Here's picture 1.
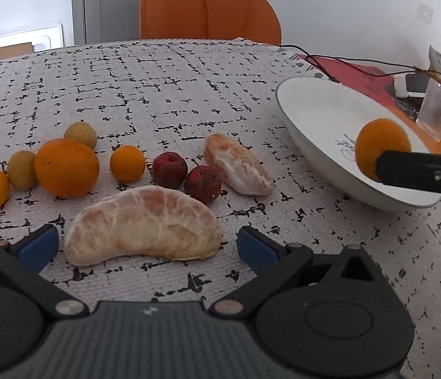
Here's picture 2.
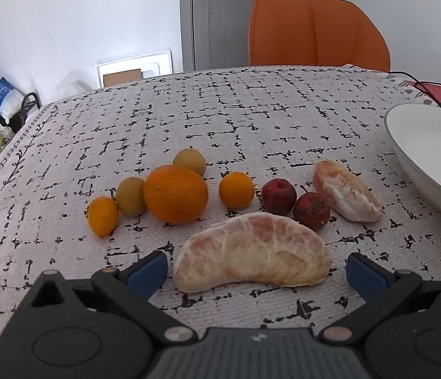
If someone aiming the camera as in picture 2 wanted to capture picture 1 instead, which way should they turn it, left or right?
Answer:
Right.
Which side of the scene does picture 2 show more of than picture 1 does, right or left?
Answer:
Left.
